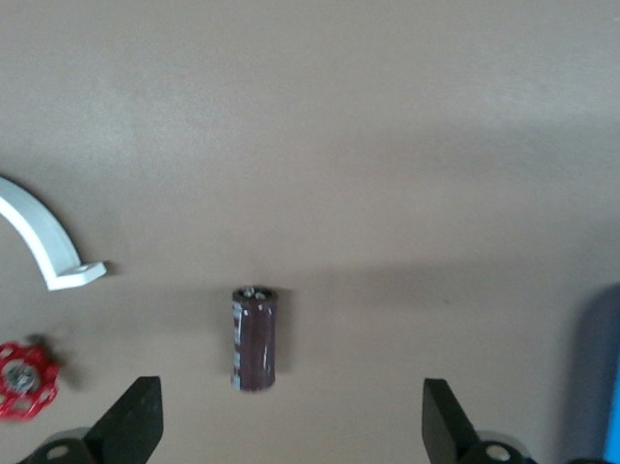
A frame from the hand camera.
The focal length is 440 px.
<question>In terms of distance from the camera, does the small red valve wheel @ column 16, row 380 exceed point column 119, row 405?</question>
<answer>Yep.</answer>
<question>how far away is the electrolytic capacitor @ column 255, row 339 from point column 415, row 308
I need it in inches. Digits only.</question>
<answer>4.2</answer>
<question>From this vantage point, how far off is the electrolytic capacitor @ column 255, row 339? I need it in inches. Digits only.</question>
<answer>10.7</answer>
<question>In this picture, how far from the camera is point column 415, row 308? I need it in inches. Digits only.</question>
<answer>11.5</answer>
